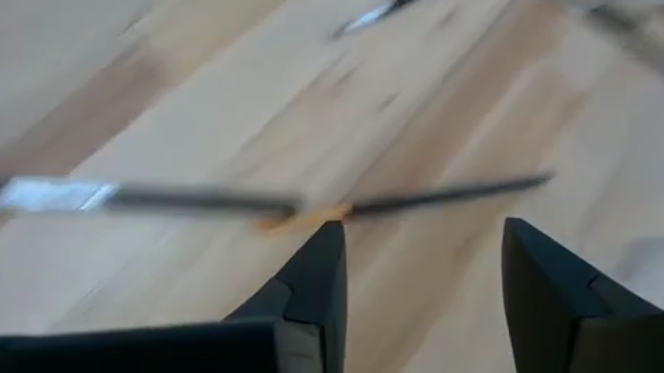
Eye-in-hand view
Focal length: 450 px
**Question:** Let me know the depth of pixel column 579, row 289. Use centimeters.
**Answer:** 6.6 centimeters

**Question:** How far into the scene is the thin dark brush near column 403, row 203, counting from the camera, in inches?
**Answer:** 9.5 inches

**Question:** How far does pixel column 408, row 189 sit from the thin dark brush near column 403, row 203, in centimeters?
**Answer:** 0.9 centimeters

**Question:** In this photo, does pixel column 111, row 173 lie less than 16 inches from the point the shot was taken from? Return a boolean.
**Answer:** true

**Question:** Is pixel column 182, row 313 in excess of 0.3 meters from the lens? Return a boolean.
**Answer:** false

